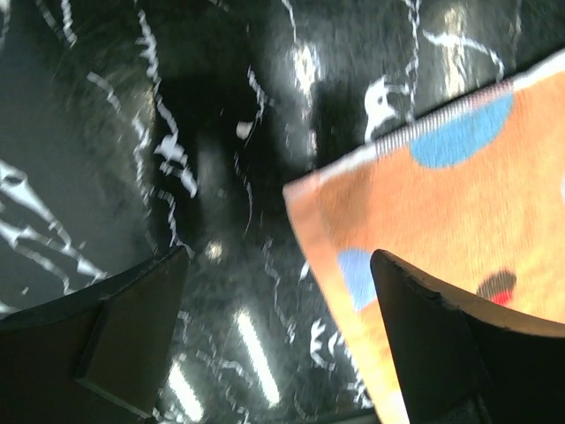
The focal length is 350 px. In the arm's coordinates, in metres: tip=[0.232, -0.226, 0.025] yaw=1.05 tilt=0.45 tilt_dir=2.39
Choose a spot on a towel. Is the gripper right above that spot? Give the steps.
Towel: pixel (457, 192)
Going straight down, the gripper lands at: (275, 241)
Error right in the picture ≈ 0.084 m
Error up in the picture ≈ 0.025 m
Picture right, in the arm's axes = (cos(yaw), sin(yaw)) = (cos(1.05), sin(1.05)) = (0.498, 0.867)
Picture up, in the arm's axes = (-sin(yaw), cos(yaw)) = (-0.867, 0.498)
Move = error right · picture right + error up · picture up = 0.084 · (0.498, 0.867) + 0.025 · (-0.867, 0.498) = (0.020, 0.085) m
New position = tip + move = (0.232, -0.226) + (0.020, 0.085) = (0.252, -0.141) m
Length of the move = √(0.020² + 0.085²) = 0.087 m
Lined up (within 0.02 m)? 0.087 ≥ 0.02, so no
